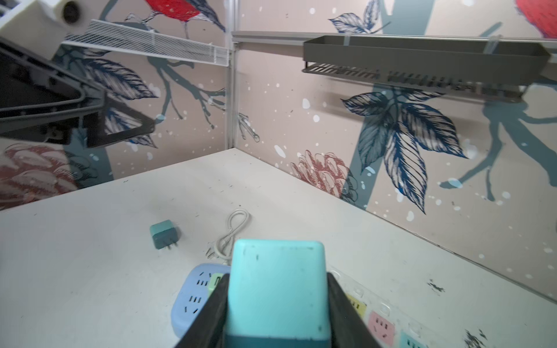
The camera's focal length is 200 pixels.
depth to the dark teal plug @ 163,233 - 39 centimeters
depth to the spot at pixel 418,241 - 50 centimeters
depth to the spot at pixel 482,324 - 34 centimeters
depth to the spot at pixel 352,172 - 63 centimeters
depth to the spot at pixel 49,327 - 26 centimeters
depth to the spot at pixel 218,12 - 71 centimeters
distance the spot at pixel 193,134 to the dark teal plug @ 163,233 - 50 centimeters
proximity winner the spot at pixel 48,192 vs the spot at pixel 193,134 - the spot at pixel 48,192
